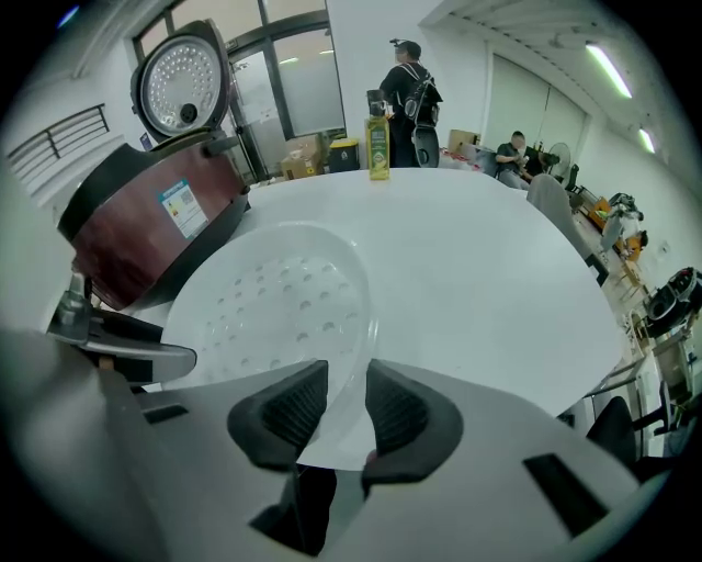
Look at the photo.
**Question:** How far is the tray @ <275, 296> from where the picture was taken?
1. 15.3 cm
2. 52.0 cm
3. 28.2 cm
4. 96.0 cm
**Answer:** 1

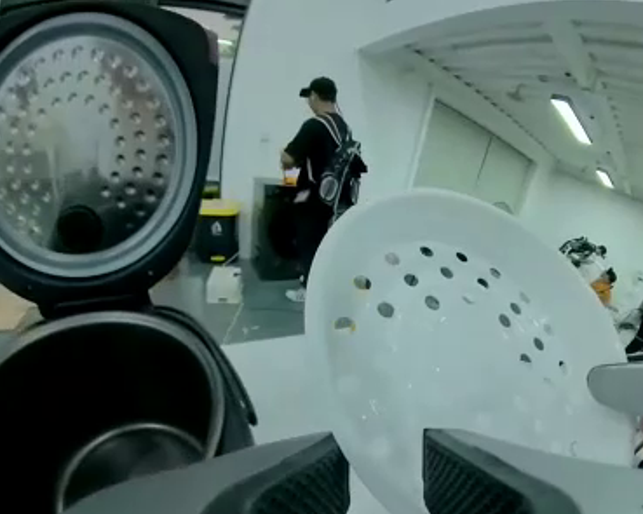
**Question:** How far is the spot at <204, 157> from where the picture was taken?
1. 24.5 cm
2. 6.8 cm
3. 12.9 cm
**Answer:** 1

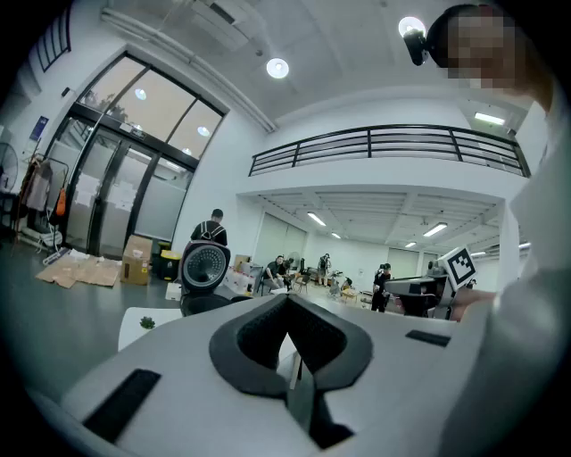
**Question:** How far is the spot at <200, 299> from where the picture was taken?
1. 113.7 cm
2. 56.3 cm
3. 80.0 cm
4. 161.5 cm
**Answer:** 2

